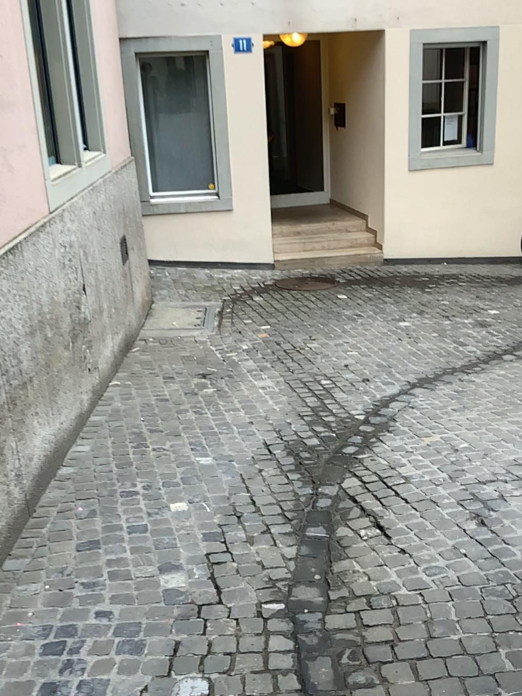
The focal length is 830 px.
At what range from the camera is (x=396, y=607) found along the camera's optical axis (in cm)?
294

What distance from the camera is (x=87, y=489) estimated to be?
405 centimetres

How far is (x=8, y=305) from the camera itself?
363 centimetres

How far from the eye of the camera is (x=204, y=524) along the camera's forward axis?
3692 mm

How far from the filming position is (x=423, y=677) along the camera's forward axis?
2.52 meters

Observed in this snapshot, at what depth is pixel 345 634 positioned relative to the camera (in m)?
2.80

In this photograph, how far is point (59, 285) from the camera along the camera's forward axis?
15.1 ft

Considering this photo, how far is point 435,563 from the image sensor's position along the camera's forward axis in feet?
10.6

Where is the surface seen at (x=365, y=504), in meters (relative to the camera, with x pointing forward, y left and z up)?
(3.82, -0.48, -0.73)

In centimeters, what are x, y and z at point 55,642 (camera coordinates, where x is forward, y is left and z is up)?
(279, 69, -99)

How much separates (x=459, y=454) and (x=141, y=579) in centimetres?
191

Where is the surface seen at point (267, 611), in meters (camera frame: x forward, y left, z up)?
(2.98, -0.02, -0.95)

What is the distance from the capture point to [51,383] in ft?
14.0
